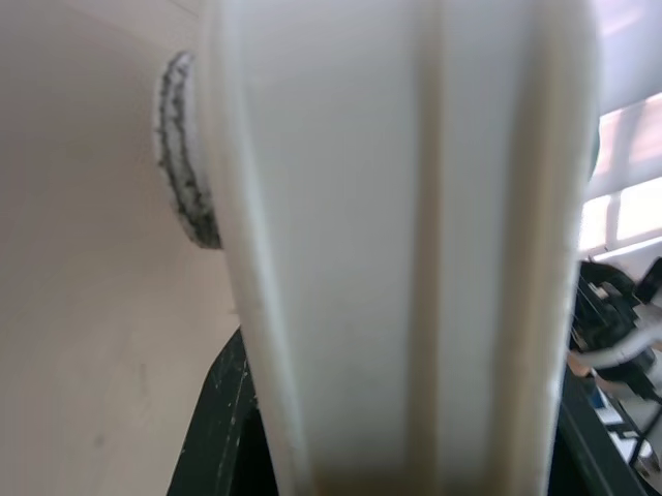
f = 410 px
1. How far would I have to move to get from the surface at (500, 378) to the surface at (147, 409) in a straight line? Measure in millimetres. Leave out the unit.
129
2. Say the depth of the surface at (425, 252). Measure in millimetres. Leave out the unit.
57
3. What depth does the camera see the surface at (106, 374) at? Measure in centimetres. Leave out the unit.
13.5
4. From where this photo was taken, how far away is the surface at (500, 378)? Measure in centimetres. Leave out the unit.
6.1
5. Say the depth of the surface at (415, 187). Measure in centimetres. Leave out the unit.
5.5
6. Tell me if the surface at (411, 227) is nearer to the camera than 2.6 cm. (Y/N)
N
